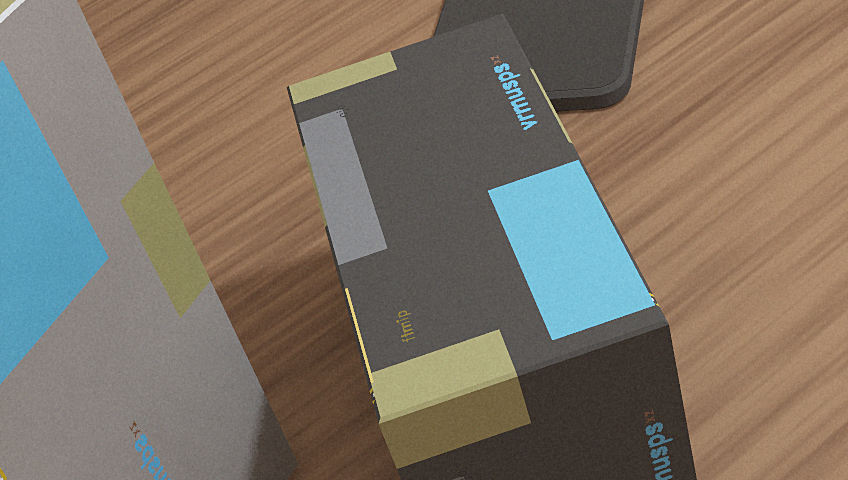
Q1. Where along the depth axis is the box at pixel (487, 272), counting from the camera? Use cm.
A1. approximately 31.0 cm

Q2. How much is the distance from the box at pixel (487, 272) to the surface at (674, 449)? Use cm.
A2. approximately 5.7 cm

Q3. How far away from the viewer does the surface at (241, 475) sit? Use cm.
A3. approximately 35.3 cm

Q4. How much further from the camera does the surface at (330, 121) appear to be than the surface at (139, 390)? Use cm.
A4. approximately 5.2 cm

Q5. Which of the two, the surface at (783, 260) or the surface at (674, 449), is further from the camera?
A5. the surface at (783, 260)

Q6. Please determine how far apart the surface at (139, 390) and the surface at (241, 475) are. Use cm.
A6. approximately 5.0 cm

